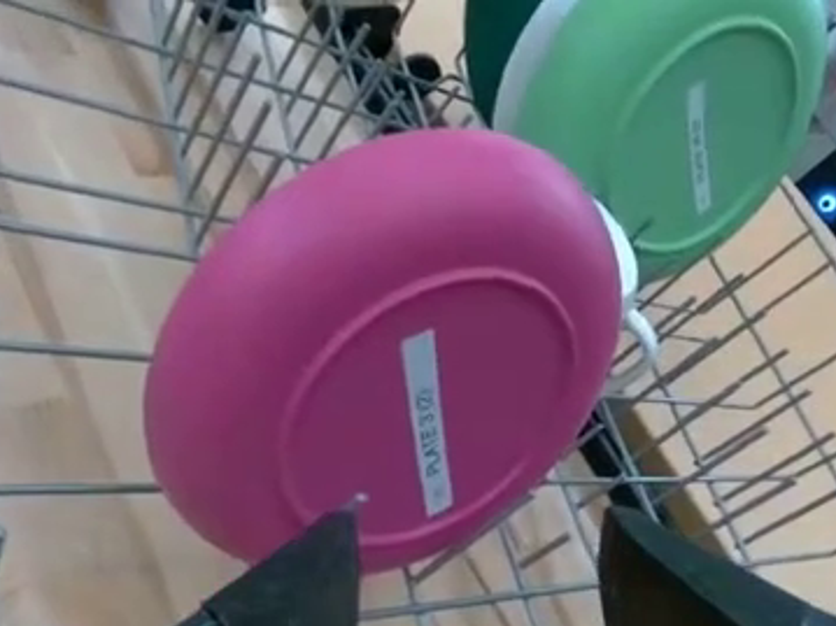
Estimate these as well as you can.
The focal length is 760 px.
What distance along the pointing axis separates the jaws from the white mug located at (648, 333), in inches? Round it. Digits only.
13
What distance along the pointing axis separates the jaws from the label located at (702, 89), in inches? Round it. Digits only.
16
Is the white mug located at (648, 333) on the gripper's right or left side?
right
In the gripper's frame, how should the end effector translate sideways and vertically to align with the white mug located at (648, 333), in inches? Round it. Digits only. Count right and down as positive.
[5, 2]
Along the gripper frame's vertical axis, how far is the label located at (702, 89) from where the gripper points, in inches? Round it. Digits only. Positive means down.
-3
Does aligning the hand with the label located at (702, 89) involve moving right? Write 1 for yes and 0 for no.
1
